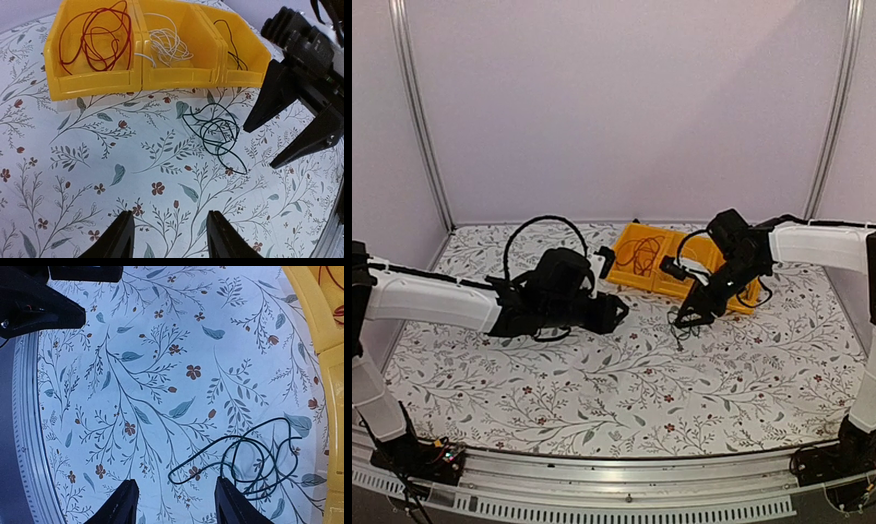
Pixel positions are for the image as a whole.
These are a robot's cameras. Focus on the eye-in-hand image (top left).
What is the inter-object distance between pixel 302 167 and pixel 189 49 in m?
0.316

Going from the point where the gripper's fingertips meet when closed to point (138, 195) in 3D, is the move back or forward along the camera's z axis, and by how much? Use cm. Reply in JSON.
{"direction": "forward", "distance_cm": 10.7}

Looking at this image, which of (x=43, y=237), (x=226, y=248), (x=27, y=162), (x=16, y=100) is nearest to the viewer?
(x=226, y=248)

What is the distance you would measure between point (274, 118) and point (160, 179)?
0.844 feet

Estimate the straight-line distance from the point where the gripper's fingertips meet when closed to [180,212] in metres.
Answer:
0.121

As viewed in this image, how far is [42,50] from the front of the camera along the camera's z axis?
255 millimetres

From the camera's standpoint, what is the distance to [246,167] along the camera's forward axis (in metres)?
0.256

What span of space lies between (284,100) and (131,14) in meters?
0.231

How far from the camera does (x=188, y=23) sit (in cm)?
30.9

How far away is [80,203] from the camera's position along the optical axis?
177 mm

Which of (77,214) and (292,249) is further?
(292,249)

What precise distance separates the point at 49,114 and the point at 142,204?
6.70 inches

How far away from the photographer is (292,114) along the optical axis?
35.2 cm

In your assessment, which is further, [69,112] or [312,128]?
[69,112]

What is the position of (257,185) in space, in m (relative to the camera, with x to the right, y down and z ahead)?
(0.132, 0.090, 0.246)

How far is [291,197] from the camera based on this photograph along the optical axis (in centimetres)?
25.3

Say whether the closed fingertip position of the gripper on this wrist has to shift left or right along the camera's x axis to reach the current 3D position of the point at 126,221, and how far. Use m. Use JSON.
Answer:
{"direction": "left", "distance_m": 0.023}

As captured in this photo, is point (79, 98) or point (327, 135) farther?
point (79, 98)

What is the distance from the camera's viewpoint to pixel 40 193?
167mm

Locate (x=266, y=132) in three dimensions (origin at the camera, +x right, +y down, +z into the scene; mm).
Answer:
(173, 11, 300)

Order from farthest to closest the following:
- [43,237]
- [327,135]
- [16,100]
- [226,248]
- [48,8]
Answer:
[48,8]
[16,100]
[43,237]
[327,135]
[226,248]

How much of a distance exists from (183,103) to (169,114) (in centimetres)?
3.1

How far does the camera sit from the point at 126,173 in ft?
0.684

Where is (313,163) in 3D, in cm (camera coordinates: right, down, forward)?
(30.7, 8.0, 30.5)

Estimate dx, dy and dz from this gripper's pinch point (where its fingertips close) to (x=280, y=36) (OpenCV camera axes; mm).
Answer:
(60, -101, -15)

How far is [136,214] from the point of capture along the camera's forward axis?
7.45 inches

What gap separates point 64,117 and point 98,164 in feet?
0.262
